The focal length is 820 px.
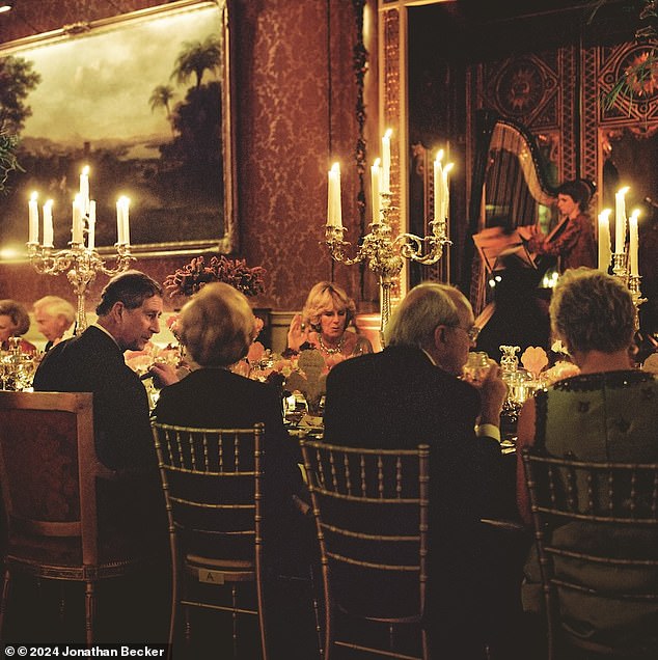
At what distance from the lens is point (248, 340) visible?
2.60 m

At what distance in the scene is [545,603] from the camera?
1.93m

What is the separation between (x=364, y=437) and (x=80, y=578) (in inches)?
47.1

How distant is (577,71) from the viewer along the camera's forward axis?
6.12m

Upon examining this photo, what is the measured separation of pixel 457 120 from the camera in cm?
637

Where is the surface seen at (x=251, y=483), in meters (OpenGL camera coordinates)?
(-0.23, -0.46, -2.48)

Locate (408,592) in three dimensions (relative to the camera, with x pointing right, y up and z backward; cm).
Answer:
(21, -68, -213)

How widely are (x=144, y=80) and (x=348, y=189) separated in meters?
2.07

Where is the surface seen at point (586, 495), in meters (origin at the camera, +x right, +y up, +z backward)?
(0.59, -0.38, -1.87)

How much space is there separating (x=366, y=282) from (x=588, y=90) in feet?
7.47

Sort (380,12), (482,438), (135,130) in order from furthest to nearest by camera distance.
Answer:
(135,130) > (380,12) > (482,438)

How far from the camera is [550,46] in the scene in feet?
20.3

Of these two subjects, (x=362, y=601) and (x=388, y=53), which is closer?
(x=362, y=601)

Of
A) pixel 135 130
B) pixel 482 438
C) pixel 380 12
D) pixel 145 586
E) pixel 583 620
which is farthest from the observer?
pixel 135 130

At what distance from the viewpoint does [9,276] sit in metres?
7.30

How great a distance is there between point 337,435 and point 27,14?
6.43 meters

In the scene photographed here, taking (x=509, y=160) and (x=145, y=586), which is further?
(x=509, y=160)

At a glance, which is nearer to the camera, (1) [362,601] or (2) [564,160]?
(1) [362,601]

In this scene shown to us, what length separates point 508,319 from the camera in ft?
19.7

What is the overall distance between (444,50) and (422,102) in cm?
61

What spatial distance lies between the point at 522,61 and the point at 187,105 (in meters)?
2.59

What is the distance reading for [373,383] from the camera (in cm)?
212

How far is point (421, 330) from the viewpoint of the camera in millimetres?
2305
